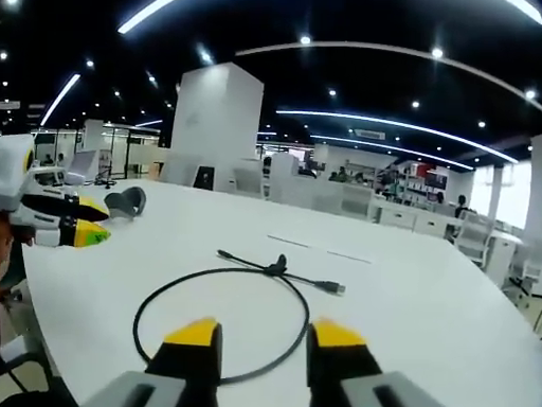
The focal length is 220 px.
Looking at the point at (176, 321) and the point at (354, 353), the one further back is the point at (176, 321).
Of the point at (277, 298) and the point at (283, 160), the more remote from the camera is the point at (283, 160).
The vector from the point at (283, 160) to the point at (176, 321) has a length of 253.7 cm.
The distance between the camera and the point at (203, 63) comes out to 287.5 cm.
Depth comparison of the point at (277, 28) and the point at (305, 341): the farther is the point at (277, 28).
